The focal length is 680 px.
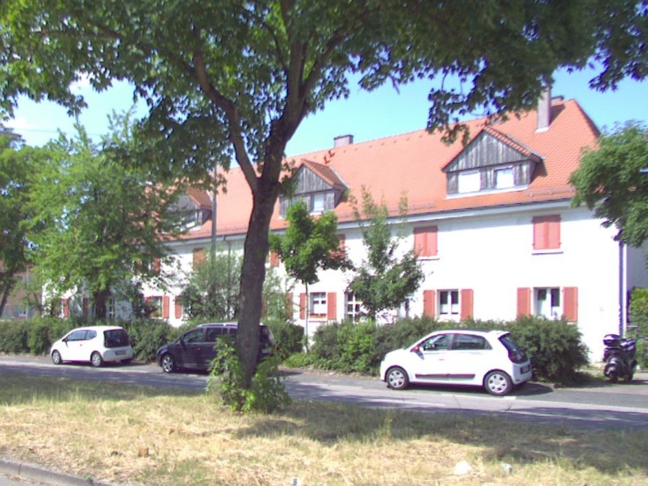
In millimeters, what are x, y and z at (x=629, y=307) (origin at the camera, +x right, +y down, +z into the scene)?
(10984, 2407, 28075)

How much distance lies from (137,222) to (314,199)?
1157 centimetres

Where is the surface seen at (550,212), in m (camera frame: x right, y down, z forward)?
(8.70, -1.08, 29.84)

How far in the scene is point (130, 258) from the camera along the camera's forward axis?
26.8m

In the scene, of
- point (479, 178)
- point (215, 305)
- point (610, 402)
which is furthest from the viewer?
point (479, 178)

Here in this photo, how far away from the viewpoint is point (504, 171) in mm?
31962

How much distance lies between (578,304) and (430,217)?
22.8ft

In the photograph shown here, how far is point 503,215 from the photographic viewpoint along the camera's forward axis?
101ft

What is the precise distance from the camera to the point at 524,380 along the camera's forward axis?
17442 mm

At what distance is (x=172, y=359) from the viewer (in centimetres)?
2205

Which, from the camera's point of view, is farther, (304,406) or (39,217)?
(39,217)

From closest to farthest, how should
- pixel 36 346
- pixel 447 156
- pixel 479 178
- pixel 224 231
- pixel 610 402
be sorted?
pixel 610 402 → pixel 36 346 → pixel 479 178 → pixel 447 156 → pixel 224 231

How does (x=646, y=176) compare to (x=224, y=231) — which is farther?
(x=224, y=231)

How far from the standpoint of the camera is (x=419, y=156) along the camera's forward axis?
36402mm

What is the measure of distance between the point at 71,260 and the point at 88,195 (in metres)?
2.85

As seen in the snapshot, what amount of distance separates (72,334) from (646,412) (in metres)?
18.9

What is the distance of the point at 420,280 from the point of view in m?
23.0

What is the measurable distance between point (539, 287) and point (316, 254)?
11.3m

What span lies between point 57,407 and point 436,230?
2508 centimetres

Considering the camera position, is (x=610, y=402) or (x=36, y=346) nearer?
(x=610, y=402)

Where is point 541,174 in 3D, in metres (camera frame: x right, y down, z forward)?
(8.76, -2.67, 31.41)

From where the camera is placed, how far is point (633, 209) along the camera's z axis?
22.1 metres

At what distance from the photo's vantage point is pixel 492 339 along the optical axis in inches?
694
